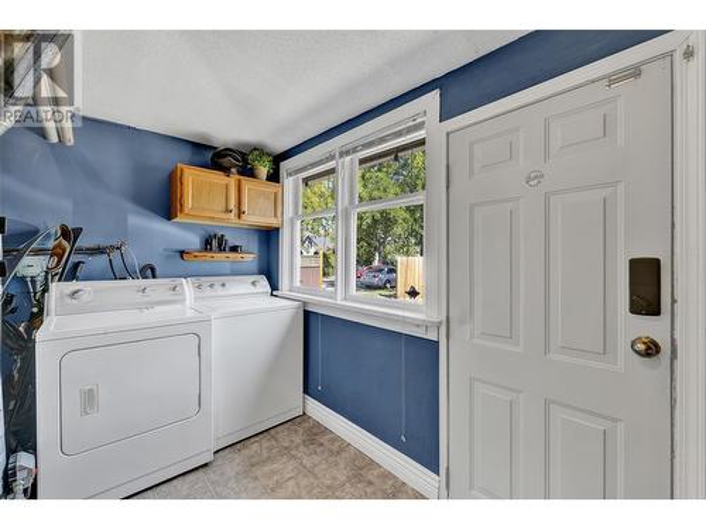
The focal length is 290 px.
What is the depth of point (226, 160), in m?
2.45
